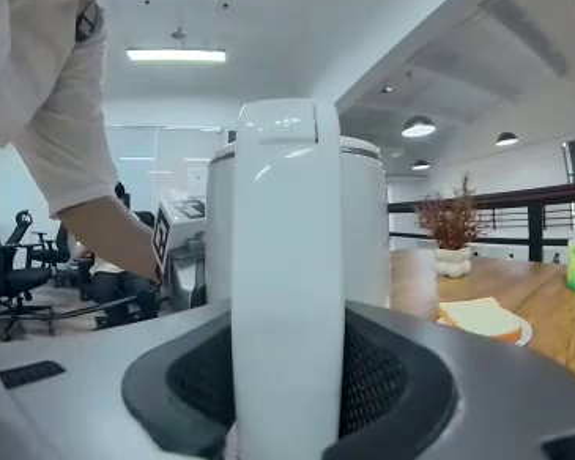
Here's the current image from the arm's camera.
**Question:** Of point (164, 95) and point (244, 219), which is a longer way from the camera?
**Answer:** Point (164, 95) is farther.

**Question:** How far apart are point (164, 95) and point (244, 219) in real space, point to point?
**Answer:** About 448 centimetres.

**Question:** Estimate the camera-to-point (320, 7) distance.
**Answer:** About 230 centimetres from the camera.

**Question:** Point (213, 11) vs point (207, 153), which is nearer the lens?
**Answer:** Should be point (213, 11).

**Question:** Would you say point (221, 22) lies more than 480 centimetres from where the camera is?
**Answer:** no

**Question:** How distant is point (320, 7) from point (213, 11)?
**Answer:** About 151 centimetres.

